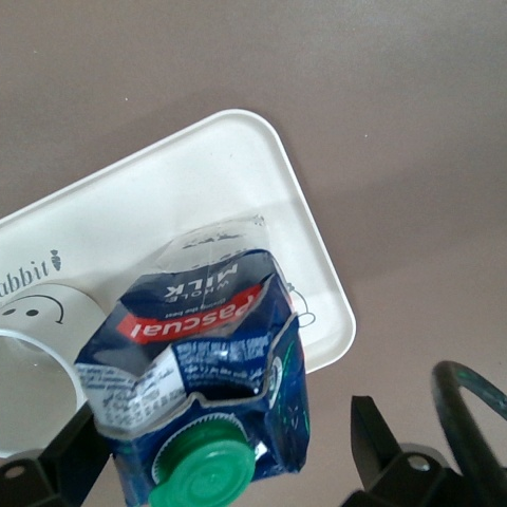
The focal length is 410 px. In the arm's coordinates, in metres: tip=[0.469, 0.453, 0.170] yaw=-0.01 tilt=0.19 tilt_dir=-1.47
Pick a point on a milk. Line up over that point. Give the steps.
Milk: pixel (208, 364)
Going straight down, the gripper lands at: (236, 265)
Error right in the image ≈ -0.003 m
Error up in the image ≈ 0.045 m (measured parallel to the ground, though from here the point appears below the landing spot)
Image right, in the arm's axes = (cos(yaw), sin(yaw)) = (cos(-0.01), sin(-0.01)) = (1.000, -0.010)
Image up, in the arm's axes = (-sin(yaw), cos(yaw)) = (0.010, 1.000)
Move = error right * image right + error up * image up = -0.003 * (1.000, -0.010) + 0.045 * (0.010, 1.000) = (-0.003, 0.045) m
New position = tip + move = (0.469, 0.453) + (-0.003, 0.045) = (0.466, 0.498) m
Length of the move = sqrt((-0.003)^2 + 0.045^2) = 0.045 m
Lined up before moving (within 0.02 m)? 0.045 >= 0.02, so no
